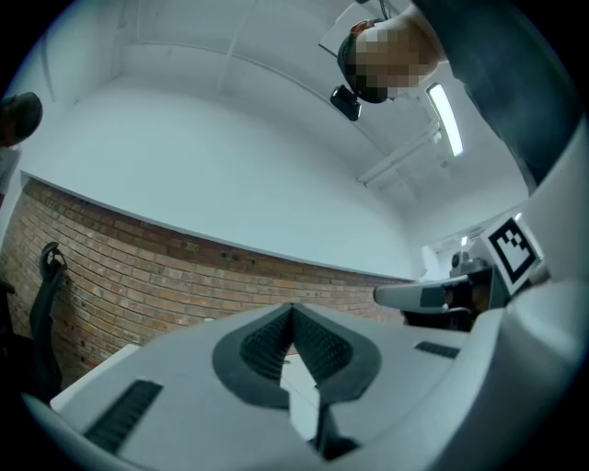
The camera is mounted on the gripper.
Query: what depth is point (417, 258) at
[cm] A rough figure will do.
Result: The camera is 225 cm from point (417, 258).
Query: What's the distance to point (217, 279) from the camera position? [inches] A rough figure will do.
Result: About 29 in from the camera.
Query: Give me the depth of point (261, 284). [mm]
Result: Its depth is about 854 mm.
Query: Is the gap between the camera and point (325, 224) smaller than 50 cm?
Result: No.
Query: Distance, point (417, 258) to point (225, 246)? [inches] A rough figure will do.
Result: ~130 in
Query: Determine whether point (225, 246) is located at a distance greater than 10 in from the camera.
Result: Yes.
